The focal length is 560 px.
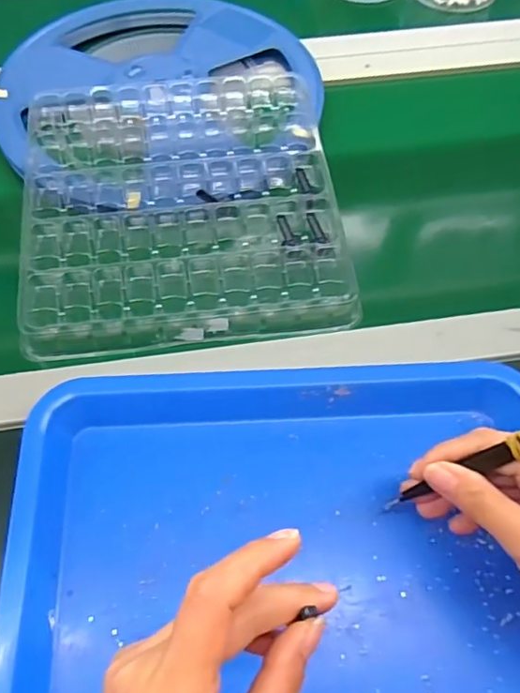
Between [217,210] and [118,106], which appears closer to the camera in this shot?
[217,210]

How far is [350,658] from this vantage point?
1.031 feet

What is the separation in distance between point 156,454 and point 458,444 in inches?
7.27

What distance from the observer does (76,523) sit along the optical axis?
342mm

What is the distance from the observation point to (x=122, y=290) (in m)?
0.41

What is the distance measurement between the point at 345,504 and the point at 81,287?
0.24 m

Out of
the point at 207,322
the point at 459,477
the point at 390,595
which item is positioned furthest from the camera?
the point at 207,322

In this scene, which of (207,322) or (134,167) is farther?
(134,167)

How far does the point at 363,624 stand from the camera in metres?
0.32

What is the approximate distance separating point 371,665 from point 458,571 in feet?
0.25

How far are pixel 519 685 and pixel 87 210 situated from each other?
1.405ft

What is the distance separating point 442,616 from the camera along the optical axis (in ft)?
1.08

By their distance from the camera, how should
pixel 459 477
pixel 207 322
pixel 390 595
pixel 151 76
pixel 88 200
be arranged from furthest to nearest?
pixel 151 76 > pixel 88 200 > pixel 207 322 > pixel 390 595 > pixel 459 477

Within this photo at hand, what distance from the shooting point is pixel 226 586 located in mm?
200

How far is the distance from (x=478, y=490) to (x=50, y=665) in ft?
0.81

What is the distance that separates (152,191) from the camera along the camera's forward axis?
45.8cm

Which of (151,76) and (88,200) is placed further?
(151,76)

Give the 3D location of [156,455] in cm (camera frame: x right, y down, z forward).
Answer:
(-6.8, 7.1, 36.5)

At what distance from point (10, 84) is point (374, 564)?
53.7 cm

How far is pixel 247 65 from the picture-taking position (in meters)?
0.57

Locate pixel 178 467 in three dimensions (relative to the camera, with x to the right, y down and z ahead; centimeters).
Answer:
(-5.4, 7.9, 36.2)

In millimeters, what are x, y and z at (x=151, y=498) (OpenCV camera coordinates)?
(-70, 97, 354)

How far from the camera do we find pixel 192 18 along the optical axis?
1.996 feet
